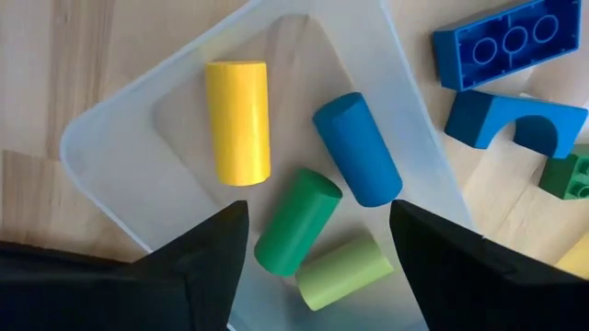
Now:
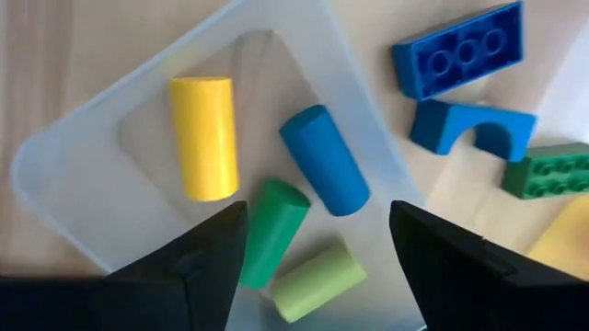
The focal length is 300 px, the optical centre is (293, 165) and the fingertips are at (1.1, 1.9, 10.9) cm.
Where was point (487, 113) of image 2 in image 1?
[532, 105]
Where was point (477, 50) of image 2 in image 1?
[526, 37]
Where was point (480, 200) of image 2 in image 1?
[517, 198]
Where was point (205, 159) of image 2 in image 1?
[238, 144]
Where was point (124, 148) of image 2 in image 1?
[160, 131]
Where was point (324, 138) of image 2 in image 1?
[358, 127]
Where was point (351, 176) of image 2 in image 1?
[383, 166]
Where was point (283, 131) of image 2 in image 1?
[317, 118]
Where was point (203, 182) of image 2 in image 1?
[236, 167]
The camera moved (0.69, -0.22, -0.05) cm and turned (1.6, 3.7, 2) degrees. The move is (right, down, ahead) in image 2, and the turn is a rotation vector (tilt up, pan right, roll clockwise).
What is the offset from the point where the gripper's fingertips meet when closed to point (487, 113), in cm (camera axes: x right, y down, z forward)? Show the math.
In image 1: (532, 105)
Lens distortion: small, but the shift is too small to rely on once the turn is undone
Estimated depth ≈ 16.6 cm
Right of the camera = (x - centre x) × depth / focal length = (487 - 293) × 16.6 / 300 = 10.7 cm
Down from the camera = (y - centre y) × depth / focal length = (113 - 165) × 16.6 / 300 = -2.9 cm
Offset = (right, down, depth) - fingertips = (10.7, -2.9, 16.6) - (1.1, 1.9, 10.9) = (9.6, -4.8, 5.7) cm
Would the fingertips close on that exact spot? no
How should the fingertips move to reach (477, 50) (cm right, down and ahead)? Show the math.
In image 1: (526, 37)
Lens distortion: small
Without the rotation = (526, 37) rotated by (-1.6, -3.7, -2) degrees = (490, 45)
Disparity in x = 490 - 477 = 13 px
Pixels from centre = 490 - 293 = 197 px
Depth = (focal length × move right - pixels from centre × move ahead) / disparity = (300 × 0.69 - 197 × (-0.05)) / 13 = (207 - (-9.85)) / 13 = 216.85 / 13 = 16.7 cm
Right of the camera ≈ 10.4 cm
Down from the camera ≈ -6.5 cm
Offset = (right, down, depth) - fingertips = (10.4, -6.5, 16.7) - (1.1, 1.9, 10.9) = (9.3, -8.4, 5.8) cm
Would the fingertips close on that exact spot? no
